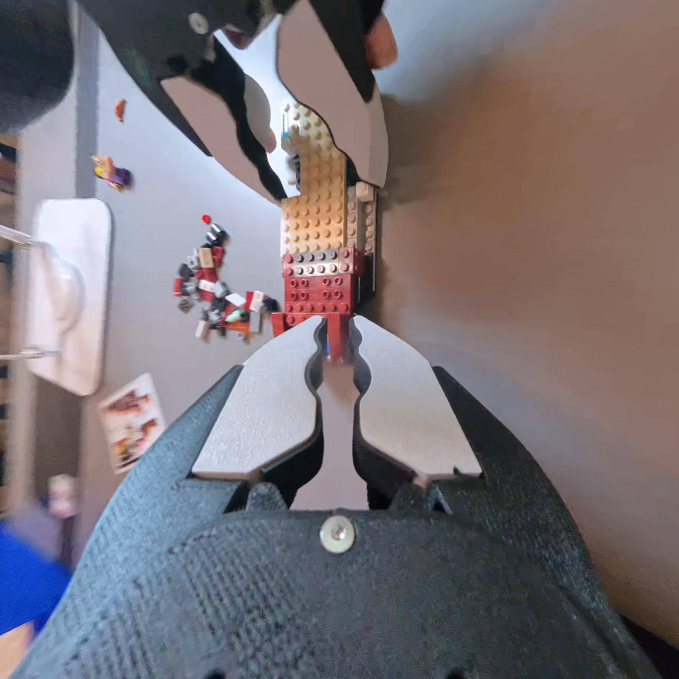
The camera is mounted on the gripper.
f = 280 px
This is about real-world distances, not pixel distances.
> Distance of the spot at [56, 392] relative to the spot at [285, 588]?
As the crow flies, the spot at [285, 588] to the spot at [56, 392] is 489 millimetres.
> Of the spot at [177, 624] and the spot at [56, 392], which is a longer way from the camera?
Looking at the spot at [177, 624] and the spot at [56, 392], the one further back is the spot at [56, 392].
> Which sits in front relative to the camera, the spot at [285, 588] or the spot at [91, 71]?
Checking the spot at [285, 588] against the spot at [91, 71], the one with less depth is the spot at [285, 588].
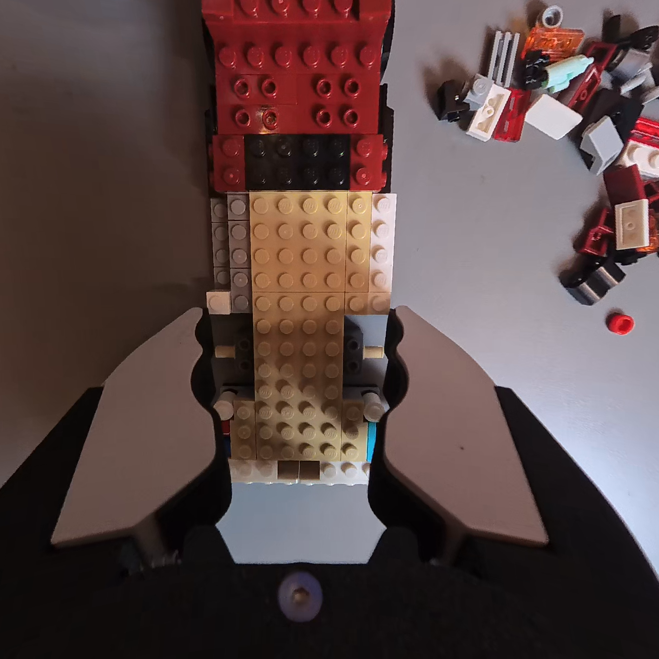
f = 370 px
> Distance of the spot at [158, 46] relative to the spot at [490, 95]?
As the crow flies, the spot at [490, 95] to the spot at [158, 46] is 117 millimetres.
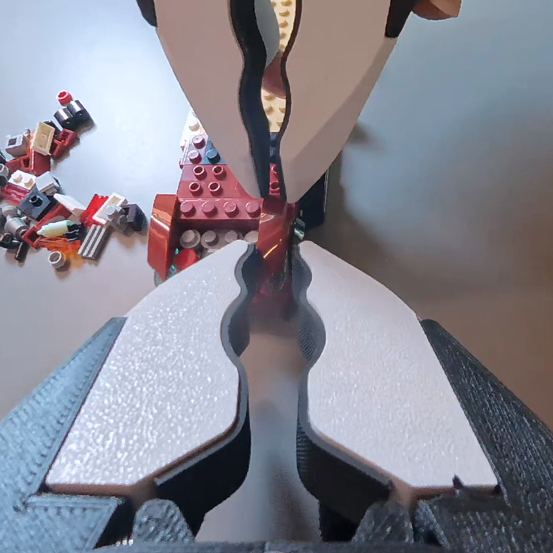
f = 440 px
> Distance of the spot at [341, 65] relative to the spot at [169, 371]?
As the crow flies, the spot at [169, 371] to the spot at [341, 65] is 83 millimetres.
